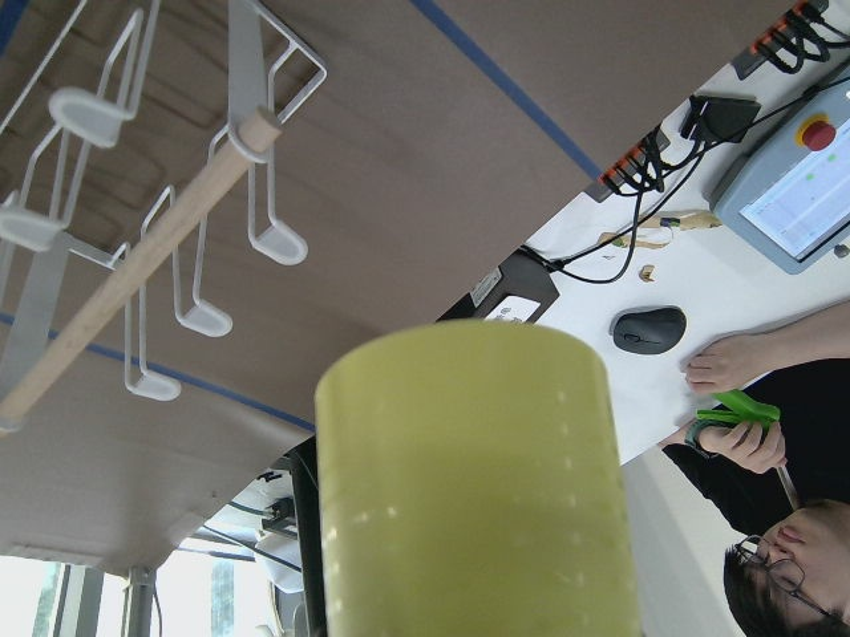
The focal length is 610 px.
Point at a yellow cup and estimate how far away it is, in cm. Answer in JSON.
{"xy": [473, 498], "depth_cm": 11.4}
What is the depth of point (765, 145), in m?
0.64
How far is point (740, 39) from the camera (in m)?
0.46
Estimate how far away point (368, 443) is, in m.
0.12
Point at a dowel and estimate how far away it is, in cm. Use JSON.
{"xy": [219, 175], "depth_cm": 25.4}
